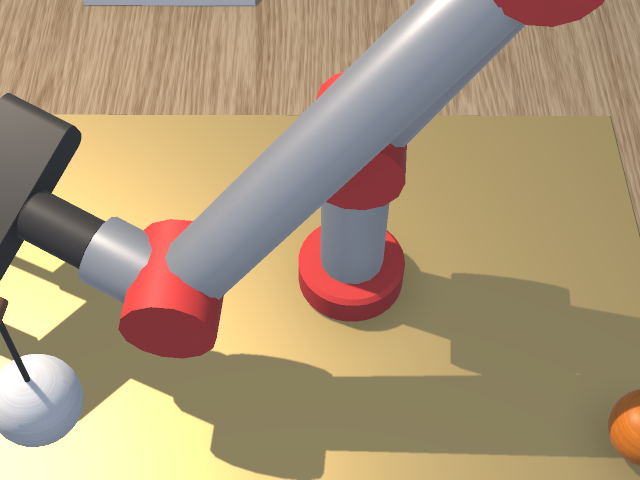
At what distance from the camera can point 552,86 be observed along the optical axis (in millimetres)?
1983

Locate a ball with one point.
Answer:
(39, 401)

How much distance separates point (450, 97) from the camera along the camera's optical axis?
0.691 m

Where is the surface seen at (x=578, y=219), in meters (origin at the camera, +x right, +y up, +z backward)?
(0.256, 0.020, -0.968)

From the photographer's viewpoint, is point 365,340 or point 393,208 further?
point 393,208

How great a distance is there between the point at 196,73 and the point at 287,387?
1.252 m

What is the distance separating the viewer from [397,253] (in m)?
0.898

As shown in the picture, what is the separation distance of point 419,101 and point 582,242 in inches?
14.88

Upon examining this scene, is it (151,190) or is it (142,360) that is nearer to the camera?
(142,360)

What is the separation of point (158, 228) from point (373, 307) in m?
0.223

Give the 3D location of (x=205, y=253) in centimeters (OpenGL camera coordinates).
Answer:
(-8.3, -1.0, -71.2)

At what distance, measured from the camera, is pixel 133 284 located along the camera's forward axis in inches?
29.00

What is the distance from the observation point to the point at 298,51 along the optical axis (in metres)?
2.036

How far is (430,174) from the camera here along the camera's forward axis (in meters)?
1.000

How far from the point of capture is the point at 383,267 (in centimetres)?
88.9

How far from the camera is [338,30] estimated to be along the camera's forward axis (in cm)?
207.5

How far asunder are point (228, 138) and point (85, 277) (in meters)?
0.317
